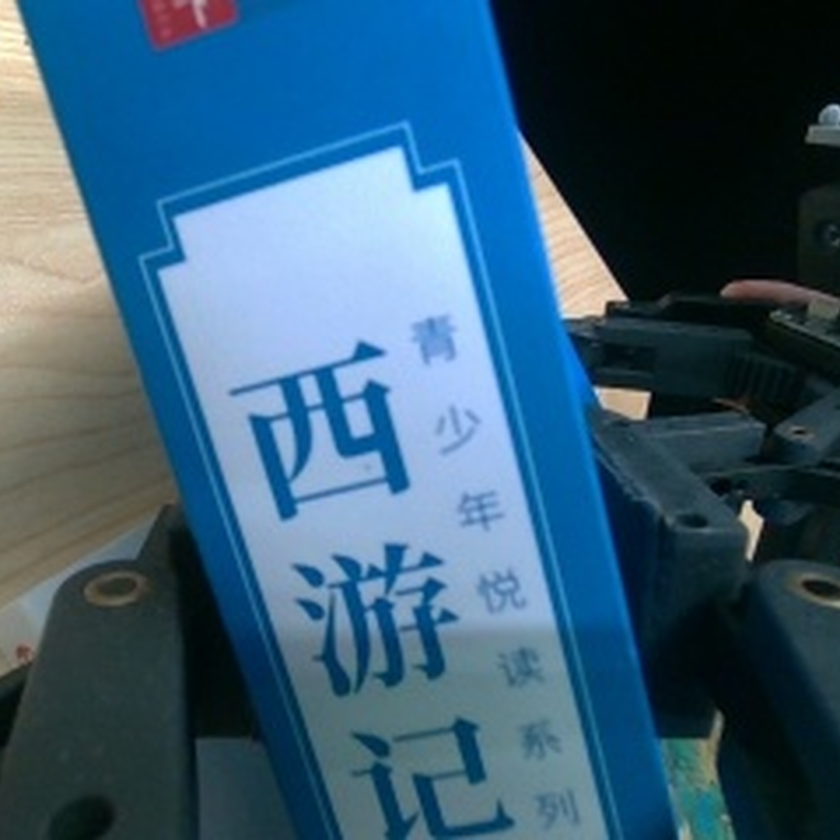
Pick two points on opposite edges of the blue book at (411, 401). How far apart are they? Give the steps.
Actual size: about 3.3 cm
Endpoints: (174, 461), (565, 363)
Size in pixels = sqrt((565 - 174)^2 + (461 - 363)^2) = 403 px
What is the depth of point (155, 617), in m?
0.068
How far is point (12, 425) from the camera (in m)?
0.146
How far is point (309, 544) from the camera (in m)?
0.077
